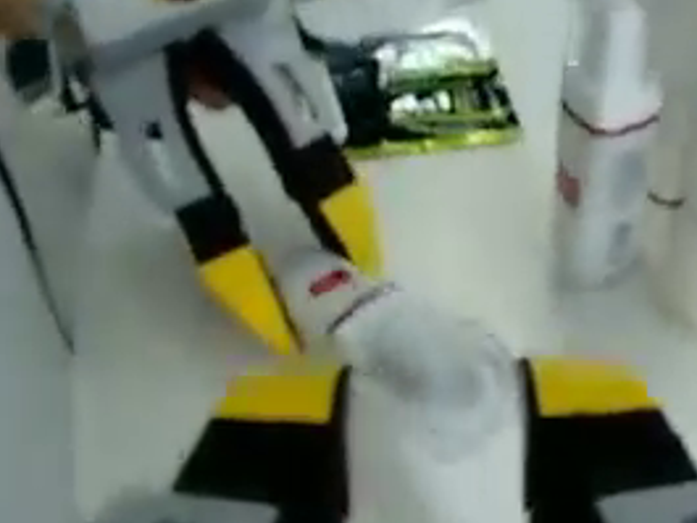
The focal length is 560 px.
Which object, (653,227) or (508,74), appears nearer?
(653,227)

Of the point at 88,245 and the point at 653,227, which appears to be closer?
the point at 653,227

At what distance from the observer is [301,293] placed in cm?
19.1

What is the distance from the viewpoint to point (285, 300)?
20.0 cm

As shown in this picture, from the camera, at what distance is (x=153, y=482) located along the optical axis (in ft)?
0.63

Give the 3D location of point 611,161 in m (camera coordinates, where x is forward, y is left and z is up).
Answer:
(0.157, -0.082, 0.029)

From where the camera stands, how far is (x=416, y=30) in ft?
1.31

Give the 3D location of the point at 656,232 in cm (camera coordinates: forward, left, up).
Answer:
(20.0, -12.4, 0.7)

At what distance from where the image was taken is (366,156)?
298mm

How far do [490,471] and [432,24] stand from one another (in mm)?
345

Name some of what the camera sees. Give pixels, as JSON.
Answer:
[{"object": "clear cap", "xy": [427, 356]}]

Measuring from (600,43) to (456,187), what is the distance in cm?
13.7

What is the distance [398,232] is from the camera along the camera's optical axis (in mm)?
257

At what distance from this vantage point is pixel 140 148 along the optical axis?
0.19 metres

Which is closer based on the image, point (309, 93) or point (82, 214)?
point (309, 93)

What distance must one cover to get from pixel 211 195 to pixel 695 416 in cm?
19.0

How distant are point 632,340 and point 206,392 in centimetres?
16.7

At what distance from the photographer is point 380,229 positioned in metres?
0.26
